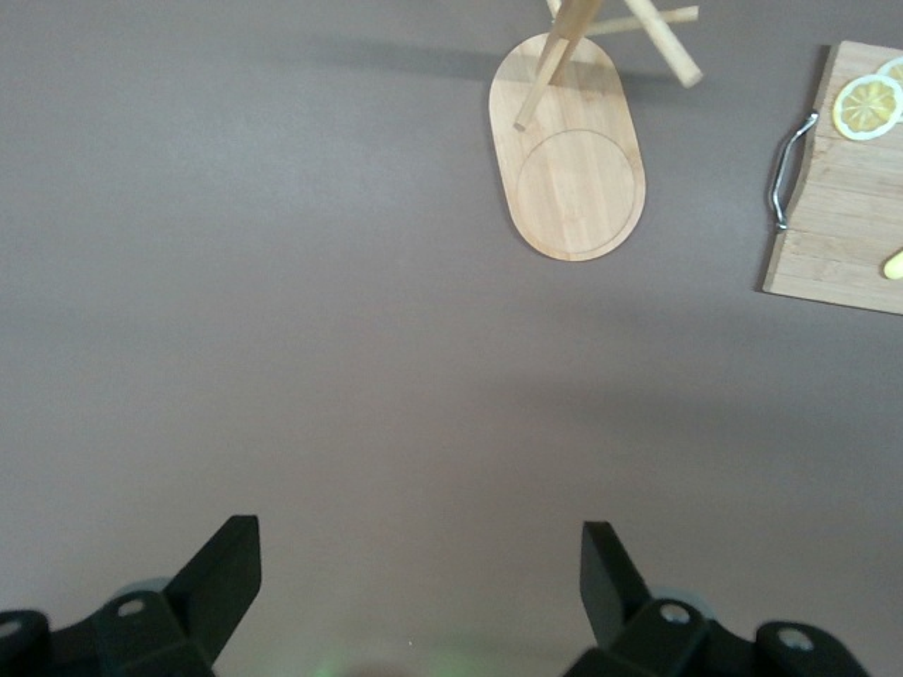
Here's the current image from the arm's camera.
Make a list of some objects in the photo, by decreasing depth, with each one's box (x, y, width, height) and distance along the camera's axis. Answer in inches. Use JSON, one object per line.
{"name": "wooden cutting board", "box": [490, 35, 156, 226], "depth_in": 21.4}
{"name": "wooden cutting board", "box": [763, 42, 140, 273], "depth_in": 21.1}
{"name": "lemon slice", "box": [832, 75, 71, 66], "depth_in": 20.2}

